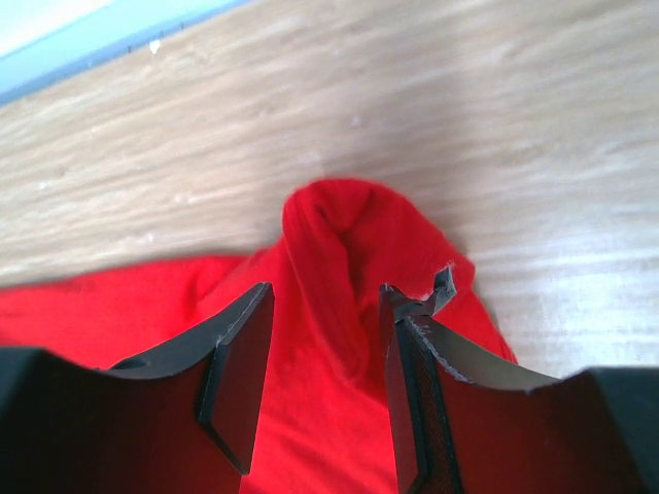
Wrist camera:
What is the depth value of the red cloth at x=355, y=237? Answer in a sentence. The camera sees the red cloth at a depth of 6.9 in.
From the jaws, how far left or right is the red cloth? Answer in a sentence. Relative to the jaws, the side-to-side position of the red cloth is 0.5 in right.
